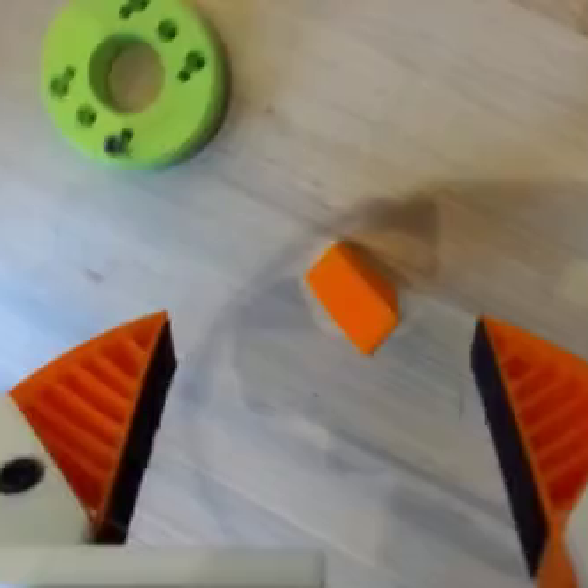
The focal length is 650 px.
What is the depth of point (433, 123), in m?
0.32
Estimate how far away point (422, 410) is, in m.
0.34
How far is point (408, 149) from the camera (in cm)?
31.8
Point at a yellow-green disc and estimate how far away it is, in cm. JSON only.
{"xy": [147, 139], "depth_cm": 31.2}
